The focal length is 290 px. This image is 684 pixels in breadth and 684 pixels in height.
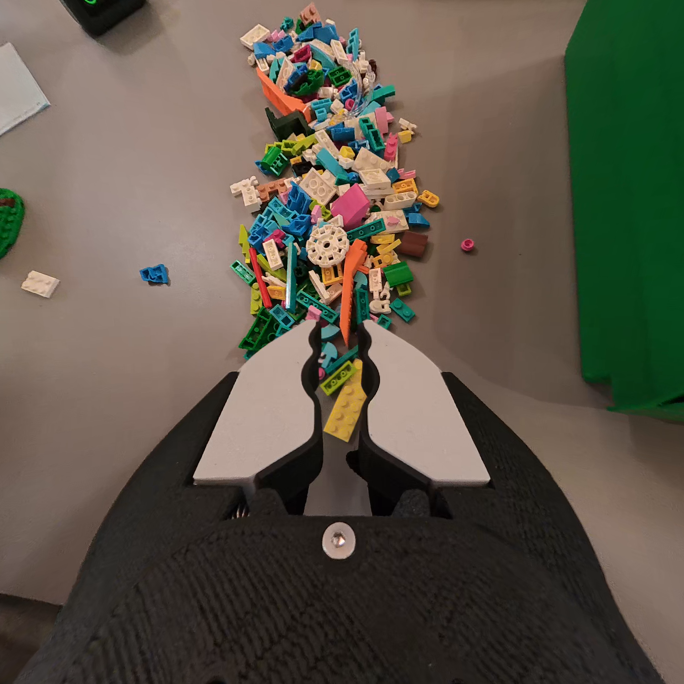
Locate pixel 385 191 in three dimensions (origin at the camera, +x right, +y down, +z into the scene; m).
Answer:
(0.030, -0.103, 0.197)

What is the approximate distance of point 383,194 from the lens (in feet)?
0.651

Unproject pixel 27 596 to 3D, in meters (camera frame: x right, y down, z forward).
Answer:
(-0.183, 0.148, 0.167)

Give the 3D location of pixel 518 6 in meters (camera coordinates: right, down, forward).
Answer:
(0.152, -0.288, 0.247)

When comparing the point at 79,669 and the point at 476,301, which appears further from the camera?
the point at 476,301

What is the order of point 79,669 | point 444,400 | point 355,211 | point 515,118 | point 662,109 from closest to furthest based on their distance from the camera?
point 79,669, point 444,400, point 662,109, point 355,211, point 515,118

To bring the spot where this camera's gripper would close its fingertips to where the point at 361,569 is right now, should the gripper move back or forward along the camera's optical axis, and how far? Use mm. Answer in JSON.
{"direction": "back", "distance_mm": 98}

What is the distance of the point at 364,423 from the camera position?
77 millimetres

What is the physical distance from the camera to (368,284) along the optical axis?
0.194 meters

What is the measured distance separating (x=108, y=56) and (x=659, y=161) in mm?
460

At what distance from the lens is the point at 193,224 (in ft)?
0.736

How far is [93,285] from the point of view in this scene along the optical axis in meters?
0.220

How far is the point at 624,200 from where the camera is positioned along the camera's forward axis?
14.0 cm

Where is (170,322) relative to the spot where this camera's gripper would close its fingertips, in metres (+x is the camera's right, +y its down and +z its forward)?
(-0.121, -0.006, 0.060)

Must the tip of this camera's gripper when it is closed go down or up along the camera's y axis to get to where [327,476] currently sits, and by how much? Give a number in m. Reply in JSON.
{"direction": "down", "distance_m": 0.086}

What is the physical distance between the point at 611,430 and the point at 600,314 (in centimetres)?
6.4

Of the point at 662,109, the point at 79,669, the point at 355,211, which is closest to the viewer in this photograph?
the point at 79,669

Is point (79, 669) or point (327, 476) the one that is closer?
point (79, 669)

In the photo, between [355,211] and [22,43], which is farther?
[22,43]

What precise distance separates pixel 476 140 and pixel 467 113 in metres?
0.027

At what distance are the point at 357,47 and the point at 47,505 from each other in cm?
41.0

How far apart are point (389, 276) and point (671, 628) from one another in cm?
22.0

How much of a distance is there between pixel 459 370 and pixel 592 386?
0.239 ft

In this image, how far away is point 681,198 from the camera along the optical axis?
0.109 meters

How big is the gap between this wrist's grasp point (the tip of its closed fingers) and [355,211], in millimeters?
91

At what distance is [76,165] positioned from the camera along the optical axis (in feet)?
0.837

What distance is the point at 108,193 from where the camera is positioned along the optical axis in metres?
0.242
